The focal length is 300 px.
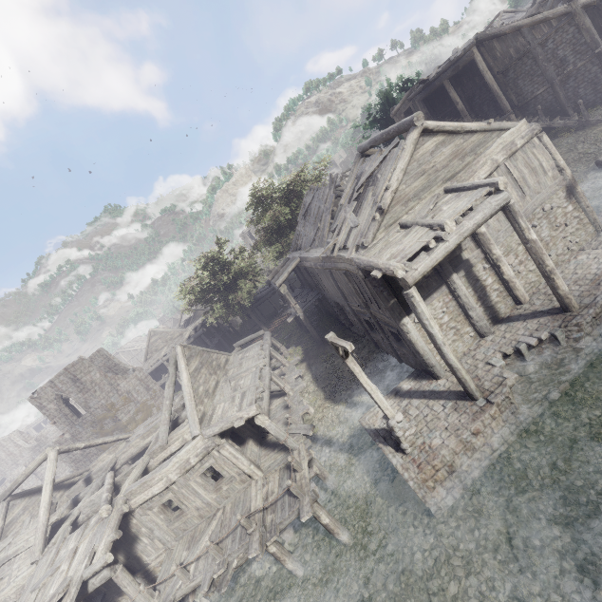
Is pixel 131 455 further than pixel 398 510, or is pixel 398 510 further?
pixel 131 455

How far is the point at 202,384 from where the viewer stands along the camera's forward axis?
1523 cm

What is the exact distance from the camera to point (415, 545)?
9.27 metres

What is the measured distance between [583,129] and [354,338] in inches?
827

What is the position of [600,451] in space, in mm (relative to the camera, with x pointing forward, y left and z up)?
(8075, -7931, -3985)

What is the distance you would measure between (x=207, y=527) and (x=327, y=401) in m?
8.14

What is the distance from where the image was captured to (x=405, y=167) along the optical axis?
36.5 ft

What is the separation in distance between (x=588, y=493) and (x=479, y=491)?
8.47 feet

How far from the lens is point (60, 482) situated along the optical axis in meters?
20.0

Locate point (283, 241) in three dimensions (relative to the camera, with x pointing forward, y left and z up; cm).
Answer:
(2948, 172, 576)

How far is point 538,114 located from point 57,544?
127ft

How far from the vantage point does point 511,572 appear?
740 cm

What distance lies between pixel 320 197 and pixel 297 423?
14121 mm

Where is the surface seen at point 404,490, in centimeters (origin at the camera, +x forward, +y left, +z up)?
(1085, -367, -675)

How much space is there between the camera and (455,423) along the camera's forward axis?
32.5 feet

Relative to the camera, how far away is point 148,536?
1296 cm

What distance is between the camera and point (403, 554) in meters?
9.32

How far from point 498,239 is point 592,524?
941cm

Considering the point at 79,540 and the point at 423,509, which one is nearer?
the point at 423,509

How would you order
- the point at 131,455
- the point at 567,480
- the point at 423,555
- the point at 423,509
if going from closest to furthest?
1. the point at 567,480
2. the point at 423,555
3. the point at 423,509
4. the point at 131,455

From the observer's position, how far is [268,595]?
1111 centimetres

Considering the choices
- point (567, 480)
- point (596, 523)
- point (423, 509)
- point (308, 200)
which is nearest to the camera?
point (596, 523)
